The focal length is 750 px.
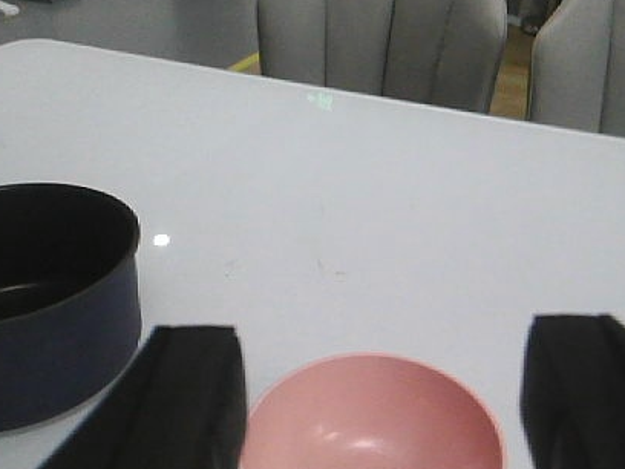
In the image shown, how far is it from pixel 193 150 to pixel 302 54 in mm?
593

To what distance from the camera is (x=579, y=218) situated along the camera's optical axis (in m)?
0.684

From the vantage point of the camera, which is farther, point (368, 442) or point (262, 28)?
point (262, 28)

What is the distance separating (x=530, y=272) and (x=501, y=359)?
0.376 ft

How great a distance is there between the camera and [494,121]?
87.3 centimetres

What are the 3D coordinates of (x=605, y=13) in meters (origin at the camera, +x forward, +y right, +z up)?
(1.126, 0.460, 0.346)

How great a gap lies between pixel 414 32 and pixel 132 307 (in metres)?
0.940

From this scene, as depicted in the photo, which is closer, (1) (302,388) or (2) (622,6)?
(1) (302,388)

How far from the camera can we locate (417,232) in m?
0.668

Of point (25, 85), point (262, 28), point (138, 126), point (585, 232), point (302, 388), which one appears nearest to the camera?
point (302, 388)

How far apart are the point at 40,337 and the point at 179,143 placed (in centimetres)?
41.6

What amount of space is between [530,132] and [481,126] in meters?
0.057

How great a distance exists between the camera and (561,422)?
0.309 feet

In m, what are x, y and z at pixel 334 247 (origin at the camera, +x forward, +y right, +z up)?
(0.648, 0.019, -0.011)

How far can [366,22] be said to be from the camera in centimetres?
133.6

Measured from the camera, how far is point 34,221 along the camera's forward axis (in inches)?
22.64

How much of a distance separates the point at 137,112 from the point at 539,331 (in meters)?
0.846

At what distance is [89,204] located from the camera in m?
0.562

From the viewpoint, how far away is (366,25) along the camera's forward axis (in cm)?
133.9

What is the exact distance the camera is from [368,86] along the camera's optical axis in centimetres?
137.8

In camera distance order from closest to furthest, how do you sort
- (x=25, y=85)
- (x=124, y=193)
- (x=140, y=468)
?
(x=140, y=468), (x=124, y=193), (x=25, y=85)

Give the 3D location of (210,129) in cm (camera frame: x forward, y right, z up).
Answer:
(85.9, -11.6, 12.0)

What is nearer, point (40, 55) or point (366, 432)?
point (366, 432)
